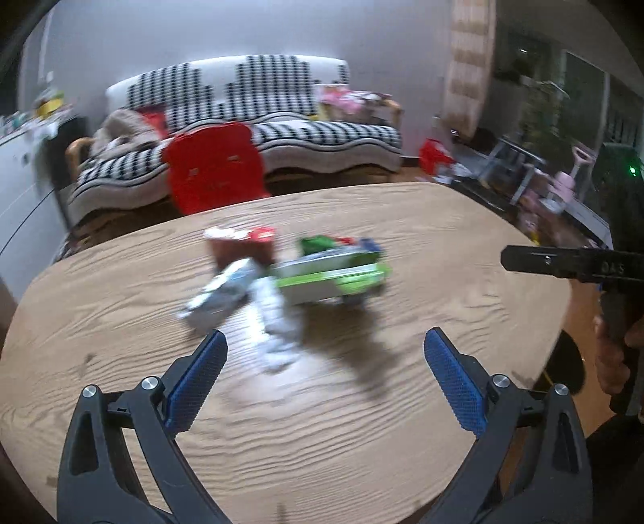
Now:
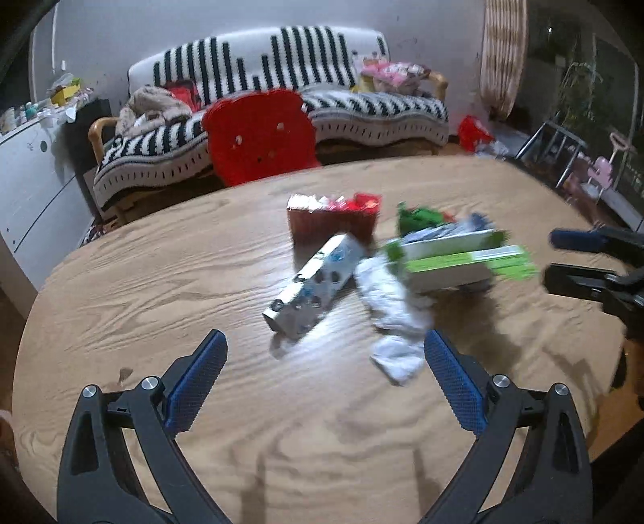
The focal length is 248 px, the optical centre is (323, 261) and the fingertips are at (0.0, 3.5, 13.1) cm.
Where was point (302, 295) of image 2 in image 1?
[206, 304]
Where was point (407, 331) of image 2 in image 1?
[281, 332]
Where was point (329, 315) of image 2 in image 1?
[229, 319]
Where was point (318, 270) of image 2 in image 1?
[221, 285]
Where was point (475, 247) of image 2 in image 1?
[335, 267]
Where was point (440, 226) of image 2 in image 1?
[331, 249]
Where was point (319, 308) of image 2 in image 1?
[221, 314]
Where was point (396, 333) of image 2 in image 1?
[275, 334]
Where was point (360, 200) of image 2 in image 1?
[259, 231]
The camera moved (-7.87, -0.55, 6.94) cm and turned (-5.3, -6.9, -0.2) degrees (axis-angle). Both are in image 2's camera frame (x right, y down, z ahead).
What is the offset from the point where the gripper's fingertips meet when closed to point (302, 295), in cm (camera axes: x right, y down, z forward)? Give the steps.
Match in image 1: (206, 304)
Lens distortion: too large to triangulate
Depth by eye ~ 19.1 cm
Right of the camera = (x - centre x) * depth / focal length = (302 - 323) * 19.1 / 248 = -1.6 cm
Down from the camera = (y - centre y) * depth / focal length = (295 - 261) * 19.1 / 248 = 2.6 cm
From the fingertips = (right, down, depth) - fingertips = (-1.6, 2.6, 19.1) - (0.0, 3.5, 13.1) = (-1.6, -0.9, 6.0) cm
Between the fingers? no
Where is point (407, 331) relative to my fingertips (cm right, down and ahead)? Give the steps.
Match in image 1: (281, 332)
Lens distortion: too large to triangulate
Depth by eye ~ 18.1 cm
Right of the camera ~ 6.6 cm
Down from the camera ~ 5.4 cm
From the fingertips = (right, down, depth) - fingertips = (6.6, 5.4, 18.1) - (0.0, 3.5, 13.1) = (6.6, 1.9, 5.0) cm
Between the fingers? no
